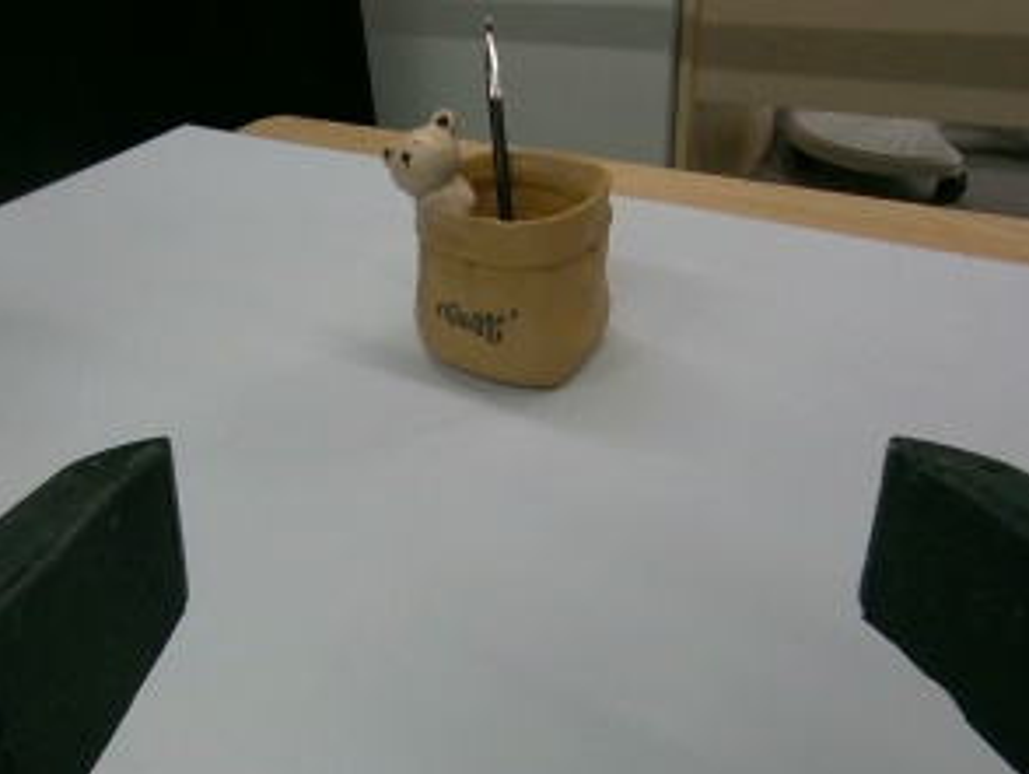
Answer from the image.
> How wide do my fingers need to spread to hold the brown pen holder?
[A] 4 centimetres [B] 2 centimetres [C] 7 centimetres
[C] 7 centimetres
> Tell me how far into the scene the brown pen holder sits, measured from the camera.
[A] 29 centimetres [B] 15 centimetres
[A] 29 centimetres
